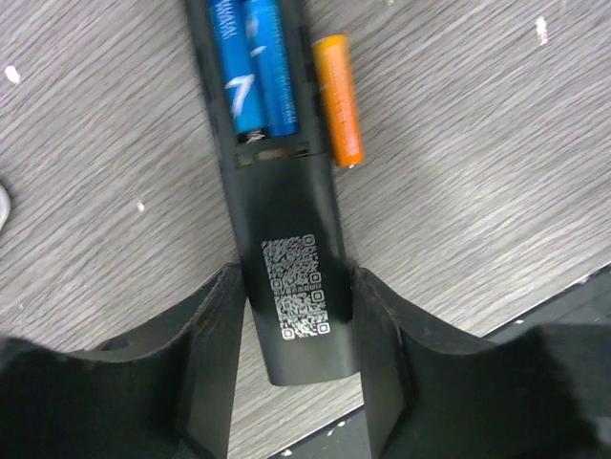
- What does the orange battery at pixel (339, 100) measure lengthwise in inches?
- 1.7 inches
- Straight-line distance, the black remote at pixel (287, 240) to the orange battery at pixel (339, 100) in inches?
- 2.0 inches
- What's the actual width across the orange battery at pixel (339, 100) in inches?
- 0.4 inches
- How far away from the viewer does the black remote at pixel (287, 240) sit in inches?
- 5.1 inches
